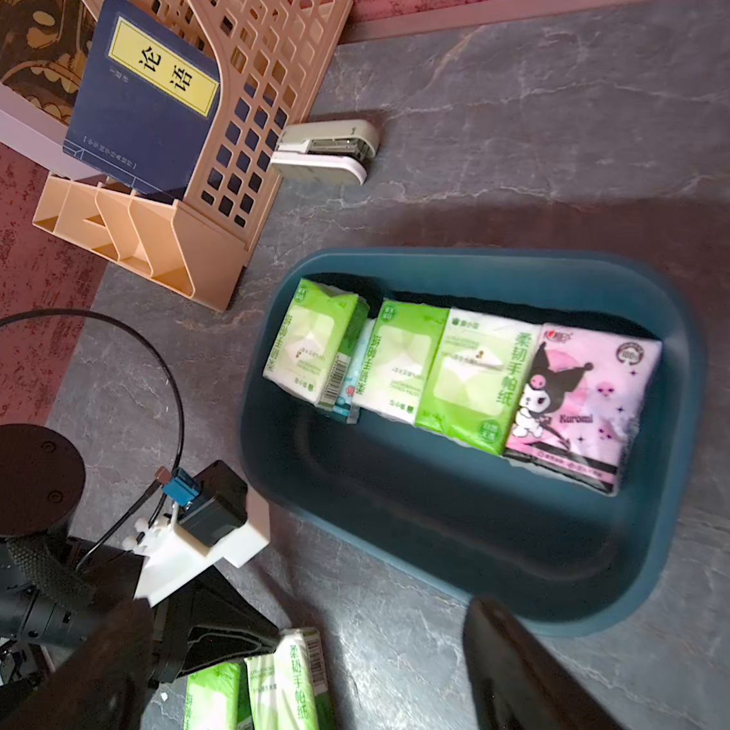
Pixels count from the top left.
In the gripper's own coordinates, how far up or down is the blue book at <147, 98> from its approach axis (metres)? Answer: up: 0.125
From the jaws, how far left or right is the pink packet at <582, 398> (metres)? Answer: right: 0.140
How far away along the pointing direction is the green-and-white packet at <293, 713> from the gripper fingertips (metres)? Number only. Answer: 0.105
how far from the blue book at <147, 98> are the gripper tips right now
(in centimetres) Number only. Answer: 44.3
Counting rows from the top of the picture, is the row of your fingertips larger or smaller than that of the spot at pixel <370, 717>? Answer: smaller
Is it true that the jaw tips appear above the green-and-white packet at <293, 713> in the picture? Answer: yes
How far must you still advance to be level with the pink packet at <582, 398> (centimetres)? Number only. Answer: 13.0
